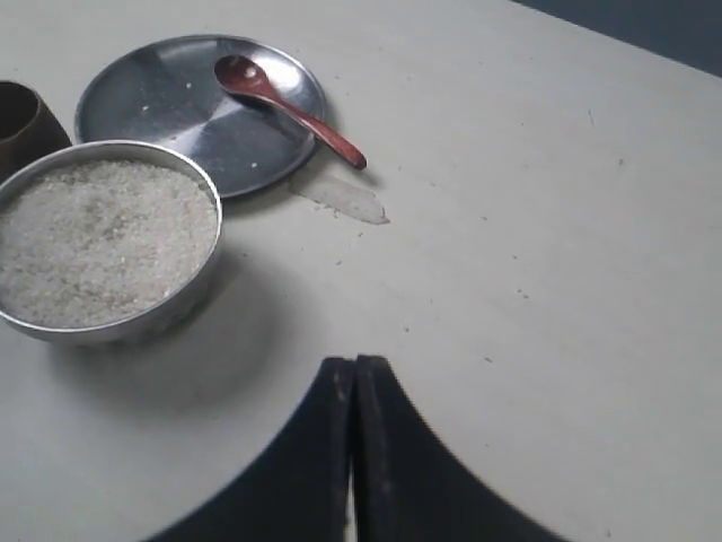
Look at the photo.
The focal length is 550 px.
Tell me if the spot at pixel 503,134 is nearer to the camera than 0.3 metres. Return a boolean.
false
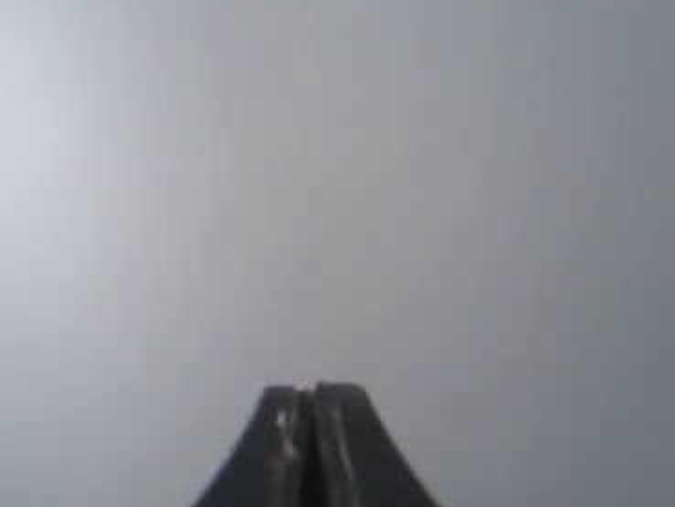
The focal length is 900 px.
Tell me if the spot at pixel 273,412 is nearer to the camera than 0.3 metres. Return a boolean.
true
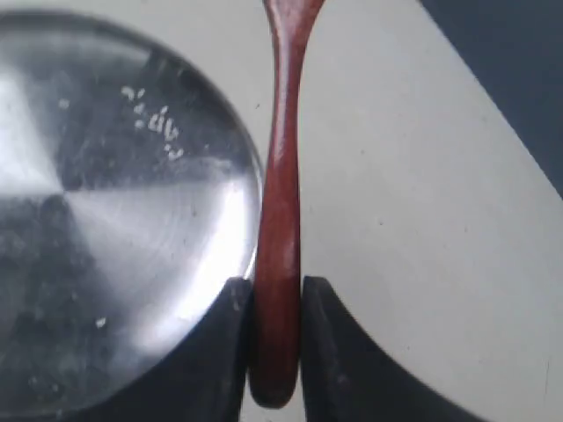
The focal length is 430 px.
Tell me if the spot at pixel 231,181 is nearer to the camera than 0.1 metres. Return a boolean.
false
